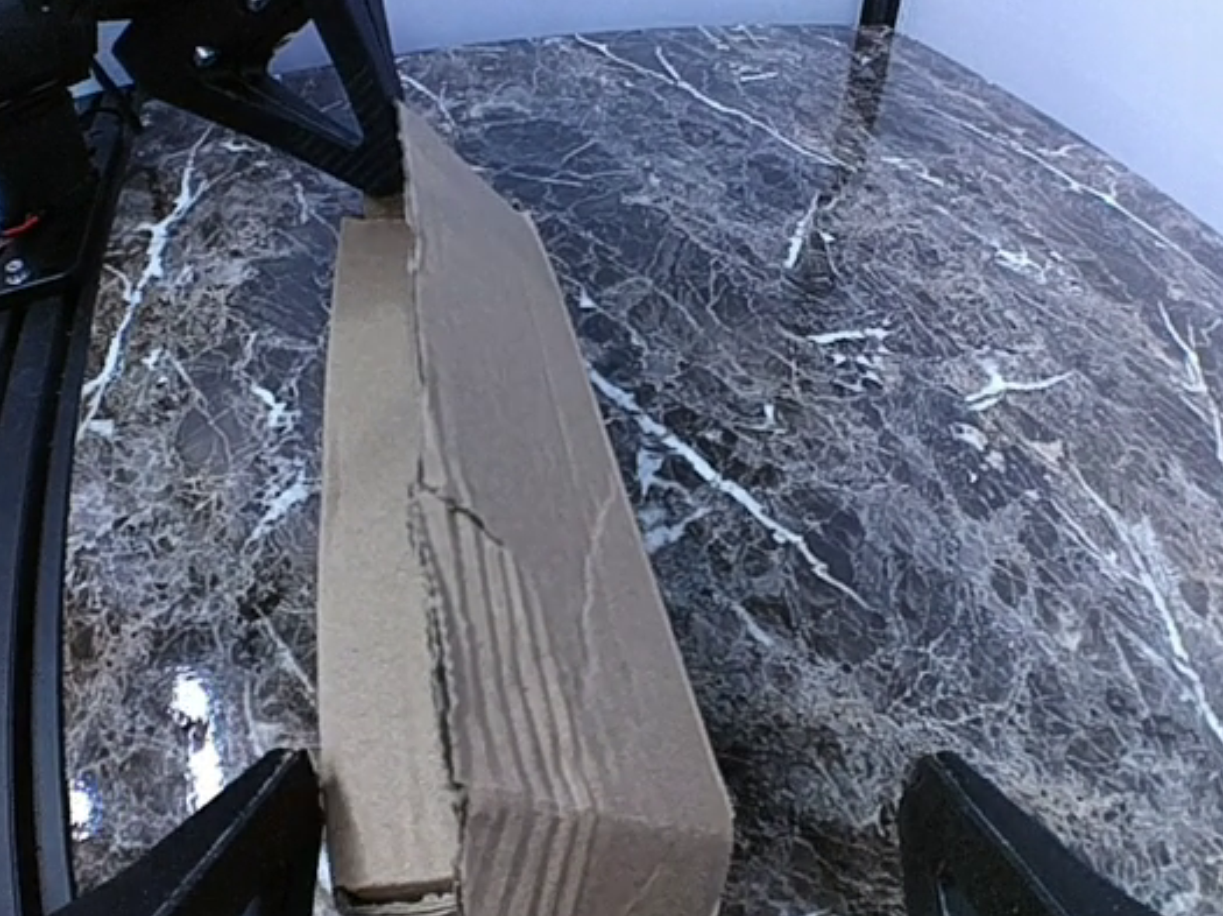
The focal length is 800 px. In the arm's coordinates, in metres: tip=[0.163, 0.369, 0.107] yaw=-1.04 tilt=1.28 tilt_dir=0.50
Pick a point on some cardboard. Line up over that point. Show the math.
Cardboard: pixel (527, 798)
Spot straight below the gripper: (614, 804)
Error right in the image: about -0.010 m
Error up in the image: about -0.006 m
Image right, in the arm's axes = (cos(yaw), sin(yaw)) = (cos(-1.04), sin(-1.04)) = (0.506, -0.862)
Image up, in the arm's axes = (-sin(yaw), cos(yaw)) = (0.862, 0.506)
Move = error right * image right + error up * image up = -0.010 * (0.506, -0.862) + (-0.006) * (0.862, 0.506) = (-0.010, 0.006) m
Goal = tip + move = (0.163, 0.369) + (-0.010, 0.006) = (0.153, 0.375) m
Distance to move = sqrt((-0.010)^2 + 0.006^2) = 0.012 m
Lined up before moving (within 0.02 m)? 0.012 < 0.02, so yes
